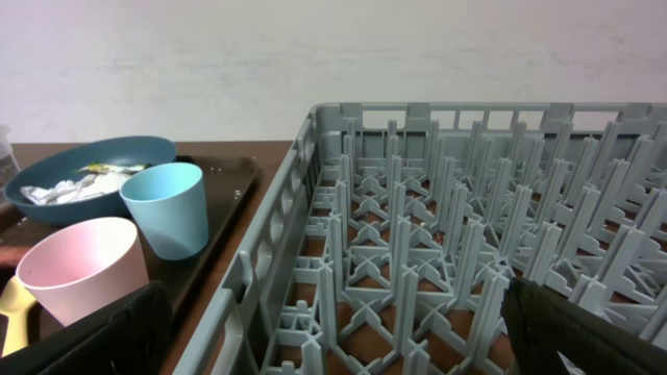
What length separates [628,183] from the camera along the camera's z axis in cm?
40.5

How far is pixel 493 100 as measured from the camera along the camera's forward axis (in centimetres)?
55.8

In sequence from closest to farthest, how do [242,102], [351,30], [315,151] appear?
[315,151], [351,30], [242,102]

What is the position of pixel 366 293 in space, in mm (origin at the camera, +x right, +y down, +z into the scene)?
(31, 94, 294)

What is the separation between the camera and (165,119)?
62.4 cm

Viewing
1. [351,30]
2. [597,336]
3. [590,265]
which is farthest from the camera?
[351,30]

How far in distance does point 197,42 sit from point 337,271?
0.464 metres

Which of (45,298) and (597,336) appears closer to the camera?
(597,336)

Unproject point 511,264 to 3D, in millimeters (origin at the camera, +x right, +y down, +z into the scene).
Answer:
(172, 74, 318)

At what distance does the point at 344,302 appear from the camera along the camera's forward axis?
293mm

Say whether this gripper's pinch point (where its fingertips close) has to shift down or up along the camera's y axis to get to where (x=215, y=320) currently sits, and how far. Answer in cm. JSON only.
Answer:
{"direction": "down", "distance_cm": 3.6}

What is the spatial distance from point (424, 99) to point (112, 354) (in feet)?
1.853

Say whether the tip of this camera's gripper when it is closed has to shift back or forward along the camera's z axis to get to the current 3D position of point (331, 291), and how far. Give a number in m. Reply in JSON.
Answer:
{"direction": "forward", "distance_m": 0.132}

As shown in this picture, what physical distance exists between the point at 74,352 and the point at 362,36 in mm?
543

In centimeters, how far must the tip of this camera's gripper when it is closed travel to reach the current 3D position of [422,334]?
20.3

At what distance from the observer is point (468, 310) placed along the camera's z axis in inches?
11.13

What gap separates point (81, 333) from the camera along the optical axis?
6.5cm

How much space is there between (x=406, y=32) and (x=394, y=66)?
0.170 ft

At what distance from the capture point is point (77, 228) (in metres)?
0.273

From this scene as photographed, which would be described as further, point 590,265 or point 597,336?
point 590,265

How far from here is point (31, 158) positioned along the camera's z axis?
607 millimetres

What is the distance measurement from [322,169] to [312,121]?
72 mm

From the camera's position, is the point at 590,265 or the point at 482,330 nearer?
the point at 482,330

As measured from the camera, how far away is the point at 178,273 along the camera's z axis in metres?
0.337

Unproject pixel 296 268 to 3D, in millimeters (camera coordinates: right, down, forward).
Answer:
(-32, 79, 322)

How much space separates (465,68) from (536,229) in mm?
296

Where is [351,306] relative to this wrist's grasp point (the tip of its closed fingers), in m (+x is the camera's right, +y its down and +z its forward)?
(0.019, 0.068, 0.193)
